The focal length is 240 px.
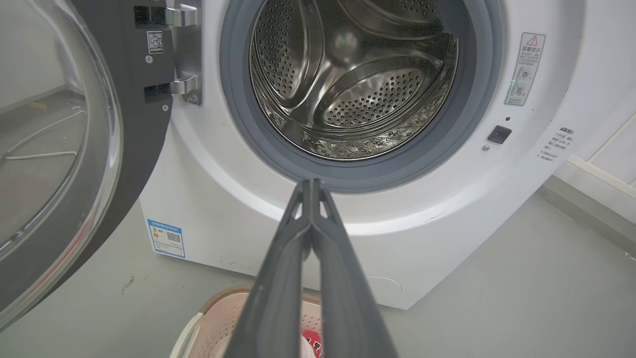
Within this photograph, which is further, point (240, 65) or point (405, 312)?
point (405, 312)

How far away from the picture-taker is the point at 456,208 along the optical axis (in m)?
0.376

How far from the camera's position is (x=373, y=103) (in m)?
0.707

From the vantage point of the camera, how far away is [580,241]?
41.05 inches

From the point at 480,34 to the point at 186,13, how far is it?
1.050 ft

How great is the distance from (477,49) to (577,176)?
5.736 feet

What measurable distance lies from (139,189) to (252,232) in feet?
0.672

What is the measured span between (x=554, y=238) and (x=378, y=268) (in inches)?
41.59

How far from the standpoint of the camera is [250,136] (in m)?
0.361

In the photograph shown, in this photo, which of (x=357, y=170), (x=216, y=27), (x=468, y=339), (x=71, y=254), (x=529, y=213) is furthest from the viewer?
(x=529, y=213)

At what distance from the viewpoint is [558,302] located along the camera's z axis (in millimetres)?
740

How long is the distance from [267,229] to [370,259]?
206 mm

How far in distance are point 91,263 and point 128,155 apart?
16.93 inches

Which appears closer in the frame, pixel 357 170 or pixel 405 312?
pixel 357 170

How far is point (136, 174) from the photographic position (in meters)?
0.288

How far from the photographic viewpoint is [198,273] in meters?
0.551

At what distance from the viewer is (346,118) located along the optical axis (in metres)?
0.739

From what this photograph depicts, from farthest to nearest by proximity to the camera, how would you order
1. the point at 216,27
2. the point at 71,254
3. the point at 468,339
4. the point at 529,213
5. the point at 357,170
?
the point at 529,213 → the point at 468,339 → the point at 357,170 → the point at 216,27 → the point at 71,254

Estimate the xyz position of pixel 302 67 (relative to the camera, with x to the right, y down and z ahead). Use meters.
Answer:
(-0.038, -0.286, 0.666)

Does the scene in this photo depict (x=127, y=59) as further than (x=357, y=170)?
No

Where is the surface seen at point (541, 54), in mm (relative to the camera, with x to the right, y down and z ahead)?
(253, -132, 261)

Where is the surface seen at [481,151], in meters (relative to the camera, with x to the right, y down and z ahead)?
(0.233, -0.028, 0.338)

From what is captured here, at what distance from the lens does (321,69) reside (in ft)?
2.165
